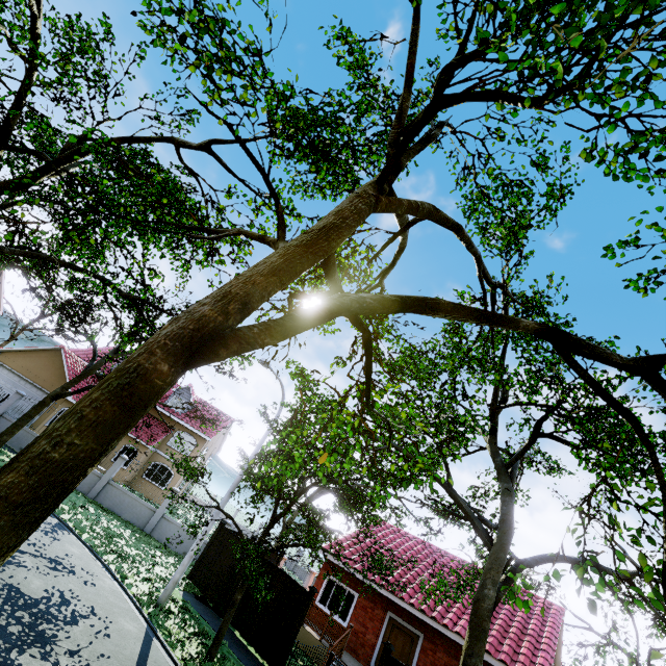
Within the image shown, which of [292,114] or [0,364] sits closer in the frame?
[292,114]

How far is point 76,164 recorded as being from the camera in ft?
38.3

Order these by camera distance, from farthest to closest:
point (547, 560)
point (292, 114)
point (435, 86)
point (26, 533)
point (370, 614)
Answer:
point (370, 614), point (547, 560), point (292, 114), point (435, 86), point (26, 533)

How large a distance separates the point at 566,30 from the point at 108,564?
57.9ft

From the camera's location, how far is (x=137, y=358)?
2.86 metres

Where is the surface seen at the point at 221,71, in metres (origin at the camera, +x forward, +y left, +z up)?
(4.91, 1.65, 3.86)

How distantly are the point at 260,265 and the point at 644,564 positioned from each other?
5.38 m

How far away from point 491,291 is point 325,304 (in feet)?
21.6

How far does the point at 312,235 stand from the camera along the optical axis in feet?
12.7

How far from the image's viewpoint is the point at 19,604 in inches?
293

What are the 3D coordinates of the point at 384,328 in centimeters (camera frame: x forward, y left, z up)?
(1423, -220, 20)

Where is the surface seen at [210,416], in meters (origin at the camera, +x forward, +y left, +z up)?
(33.69, 12.37, -8.47)

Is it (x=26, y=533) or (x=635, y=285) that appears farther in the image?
(x=635, y=285)

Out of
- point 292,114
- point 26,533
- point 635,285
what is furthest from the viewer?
point 292,114

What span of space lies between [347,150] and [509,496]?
10.7m

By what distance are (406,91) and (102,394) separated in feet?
24.2

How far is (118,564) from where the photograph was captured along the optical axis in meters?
12.5

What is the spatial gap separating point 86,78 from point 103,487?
770 inches

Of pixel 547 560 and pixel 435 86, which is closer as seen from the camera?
pixel 435 86

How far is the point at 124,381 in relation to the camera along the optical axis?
2752mm

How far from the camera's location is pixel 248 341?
3307mm

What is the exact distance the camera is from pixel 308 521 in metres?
10.7

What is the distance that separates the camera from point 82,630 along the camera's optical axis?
7871 mm
